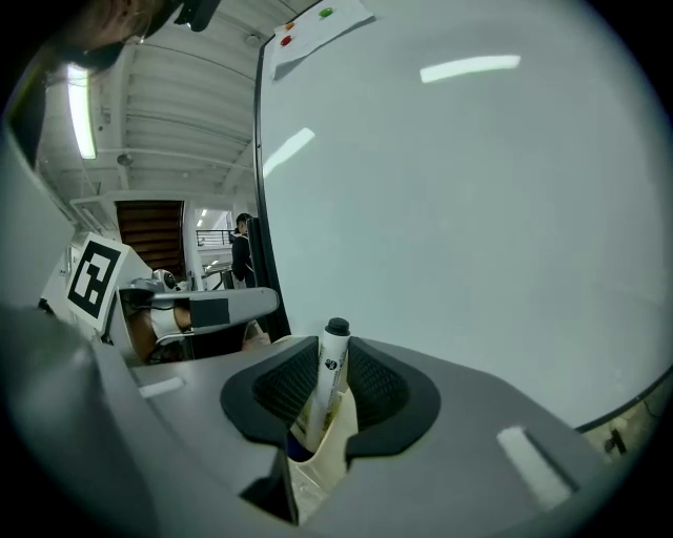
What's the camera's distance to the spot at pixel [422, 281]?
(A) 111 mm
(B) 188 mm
A
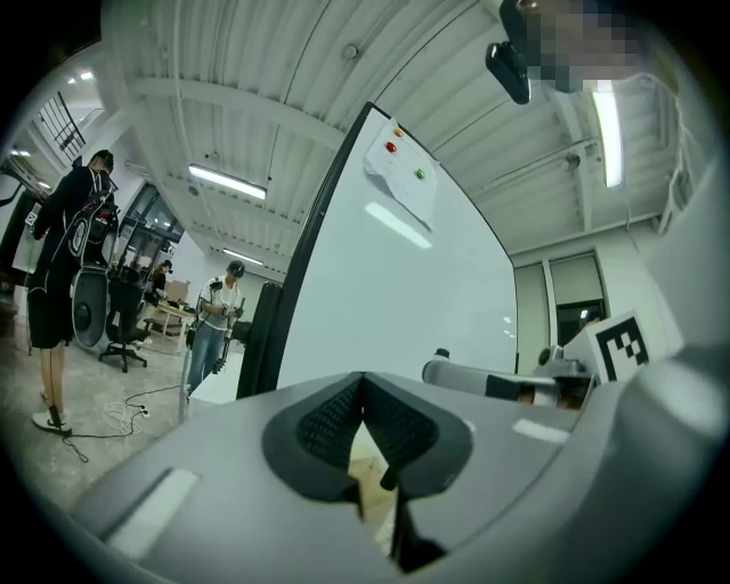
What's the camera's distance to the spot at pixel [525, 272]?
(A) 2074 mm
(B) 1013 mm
A
